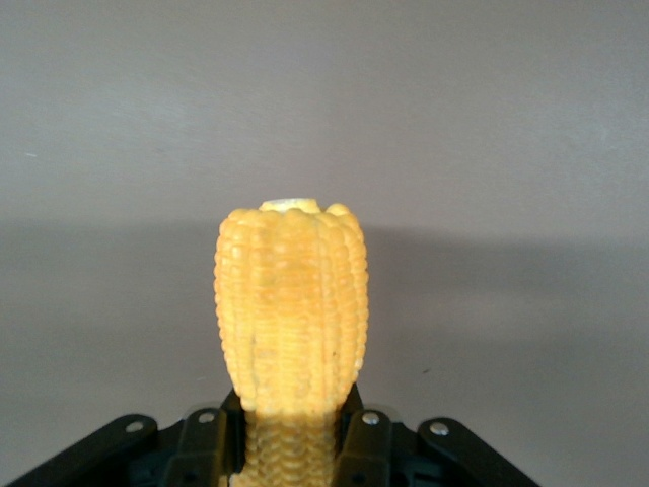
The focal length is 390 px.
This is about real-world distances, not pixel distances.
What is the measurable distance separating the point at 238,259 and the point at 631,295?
9.56 inches

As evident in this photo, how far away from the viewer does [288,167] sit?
232 mm

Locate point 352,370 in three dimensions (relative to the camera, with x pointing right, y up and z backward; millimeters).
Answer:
(8, -41, -127)

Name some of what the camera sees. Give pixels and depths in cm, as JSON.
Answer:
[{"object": "cob", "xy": [292, 304], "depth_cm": 11.5}]

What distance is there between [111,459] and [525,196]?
0.756ft

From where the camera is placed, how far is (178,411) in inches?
10.20

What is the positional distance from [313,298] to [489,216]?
15.6cm

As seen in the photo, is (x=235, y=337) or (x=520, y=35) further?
(x=520, y=35)

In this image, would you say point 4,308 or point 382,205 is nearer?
point 382,205

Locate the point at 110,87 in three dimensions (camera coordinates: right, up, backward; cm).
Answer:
(-12.7, 9.2, -22.8)

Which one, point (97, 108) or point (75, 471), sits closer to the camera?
point (75, 471)

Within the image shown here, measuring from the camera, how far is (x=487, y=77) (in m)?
0.219

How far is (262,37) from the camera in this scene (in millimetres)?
221

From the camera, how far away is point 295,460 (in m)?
0.120

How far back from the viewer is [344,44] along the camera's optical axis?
0.220 m

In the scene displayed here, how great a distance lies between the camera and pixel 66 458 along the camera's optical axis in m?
0.099

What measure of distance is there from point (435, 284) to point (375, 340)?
0.051 metres

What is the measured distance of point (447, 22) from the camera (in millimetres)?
216
